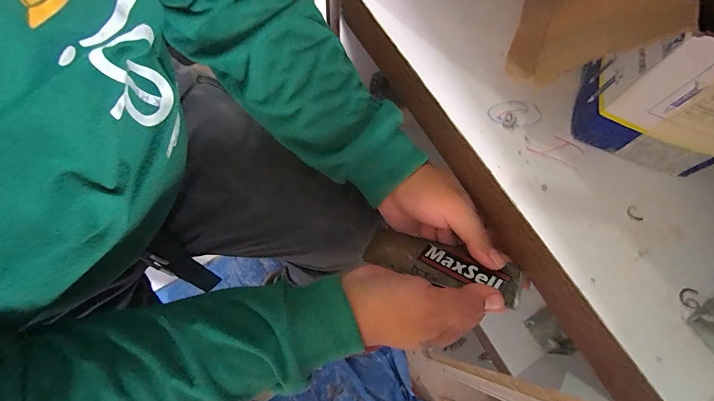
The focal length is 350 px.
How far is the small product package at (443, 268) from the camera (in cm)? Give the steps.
Endpoints: (370, 241), (522, 289)
Physical size ≈ 13.9 cm
Size in the image = sqrt((522 - 370)^2 + (289 - 241)^2) = 159 px
Depth = focal length * physical size / size in the image = 350 * 13.9 / 159 = 30.6 cm
